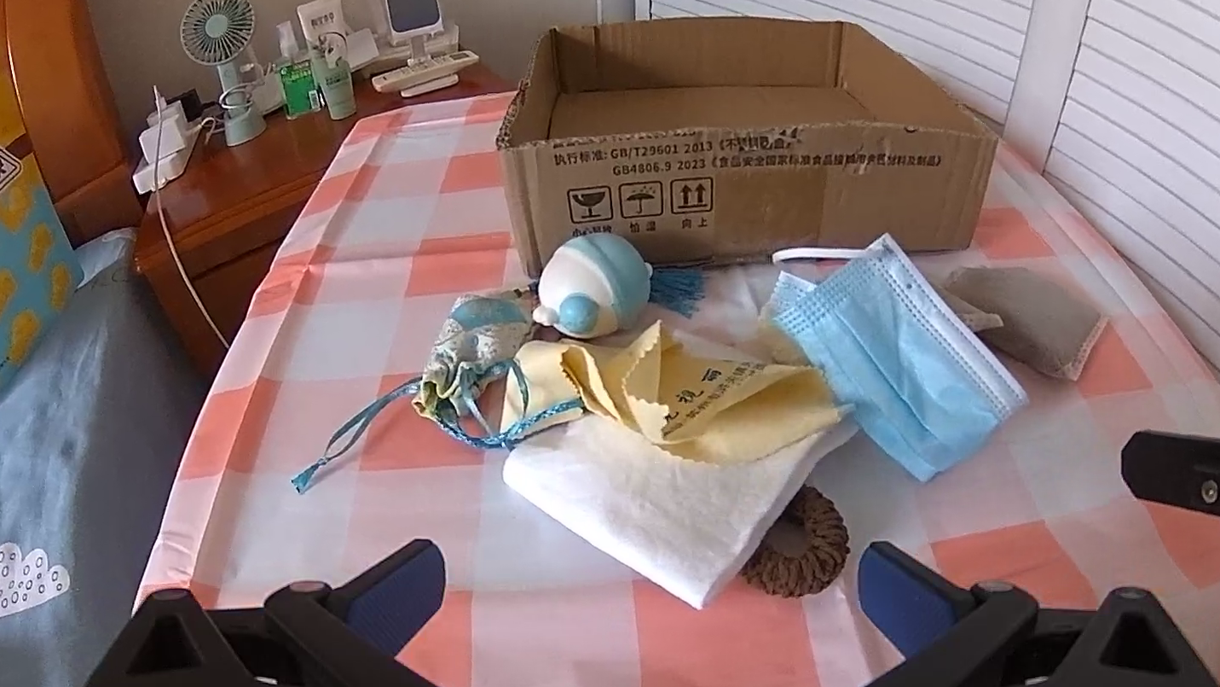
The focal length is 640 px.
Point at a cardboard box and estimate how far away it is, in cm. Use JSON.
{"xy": [704, 140], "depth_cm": 27.2}
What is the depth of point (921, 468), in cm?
22.9
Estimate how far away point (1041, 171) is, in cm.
45.8
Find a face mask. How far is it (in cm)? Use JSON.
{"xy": [927, 390], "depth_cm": 22.4}
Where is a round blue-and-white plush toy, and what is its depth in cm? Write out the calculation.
Location: (596, 282)
Endpoints: (544, 267), (643, 304)
Apparent size = sqrt((643 - 544)**2 + (304 - 267)**2) = 106 px
Actual size ~ 4.7 cm
Distance from the camera = focal length * actual size / apparent size = 640 * 4.7 / 106 = 28.4 cm
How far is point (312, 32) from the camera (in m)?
0.563
